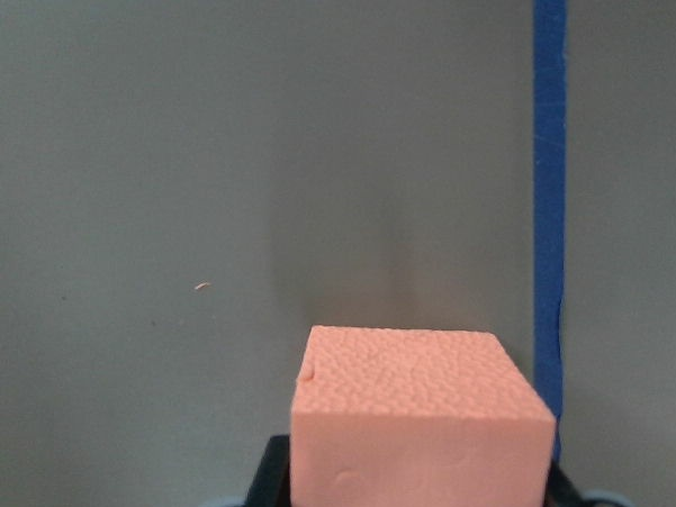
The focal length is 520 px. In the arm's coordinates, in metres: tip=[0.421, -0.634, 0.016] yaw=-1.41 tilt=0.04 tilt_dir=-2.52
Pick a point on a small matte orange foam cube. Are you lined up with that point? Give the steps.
Small matte orange foam cube: at (421, 432)
Where the gripper would land: (396, 432)
Offset right in the image ~ 0.001 m
Offset up in the image ~ 0.030 m
Image right, in the arm's axes = (cos(yaw), sin(yaw)) = (cos(-1.41), sin(-1.41)) = (0.160, -0.987)
Image up, in the arm's axes = (-sin(yaw), cos(yaw)) = (0.987, 0.160)
Move = offset right * image right + offset up * image up = 0.001 * (0.160, -0.987) + 0.030 * (0.987, 0.160) = (0.030, 0.004) m
New position = tip + move = (0.421, -0.634) + (0.030, 0.004) = (0.451, -0.630) m
Distance to move = sqrt(0.030**2 + 0.004**2) = 0.030 m
Lined up (within 0.02 m)? 0.030 >= 0.02, so no
